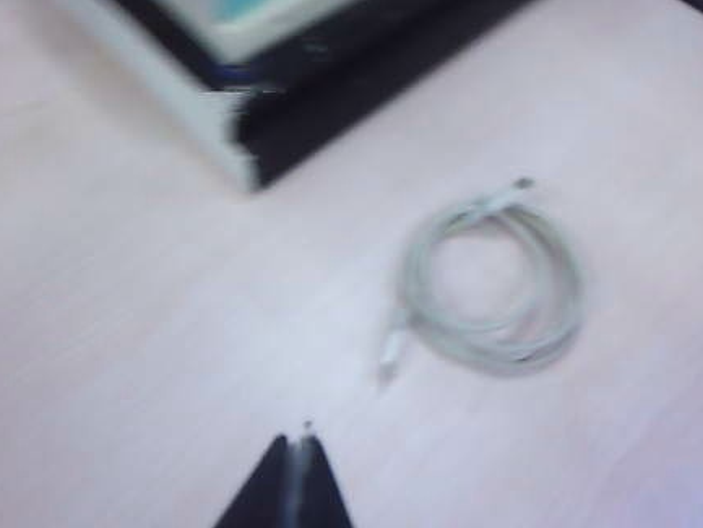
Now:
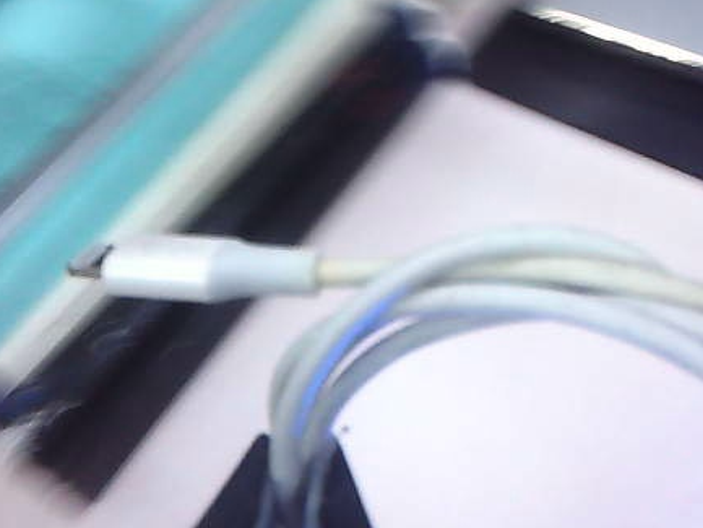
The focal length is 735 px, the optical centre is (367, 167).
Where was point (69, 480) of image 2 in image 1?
[256, 154]
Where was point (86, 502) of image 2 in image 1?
[256, 187]
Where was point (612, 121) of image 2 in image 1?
out of view
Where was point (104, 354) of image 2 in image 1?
[306, 62]
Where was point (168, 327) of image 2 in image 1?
[359, 64]
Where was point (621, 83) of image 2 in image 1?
out of view
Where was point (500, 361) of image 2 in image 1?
[629, 172]
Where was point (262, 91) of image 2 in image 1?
out of view
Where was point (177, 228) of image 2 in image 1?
out of view
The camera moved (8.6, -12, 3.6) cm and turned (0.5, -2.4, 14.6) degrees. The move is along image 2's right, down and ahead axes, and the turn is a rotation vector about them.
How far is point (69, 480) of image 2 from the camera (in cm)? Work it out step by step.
In image 1: (256, 154)
Lens distortion: small
With the camera's turn undone = (256, 154) rotated by (-0.5, 2.4, -14.6) degrees = (288, 185)
Disparity in y = 185 - 480 = -295 px
Pixels from centre = 185 - 167 = 18 px
Depth = (focal length × move down - pixels from centre × move ahead) / disparity = (735 × (-12) - 18 × 3.6) / (-295) = (-8820 - 64.8) / (-295) = -8884.8 / (-295) = 30.1 cm
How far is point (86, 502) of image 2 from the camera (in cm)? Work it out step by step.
In image 1: (256, 187)
Lens distortion: small
With the camera's turn undone = (256, 187) rotated by (-0.5, 2.4, -14.6) degrees = (296, 217)
Disparity in y = 217 - 502 = -285 px
Pixels from centre = 217 - 167 = 50 px
Depth = (focal length × move down - pixels from centre × move ahead) / disparity = (735 × (-12) - 50 × 3.6) / (-285) = (-8820 - 180) / (-285) = -9000 / (-285) = 31.6 cm
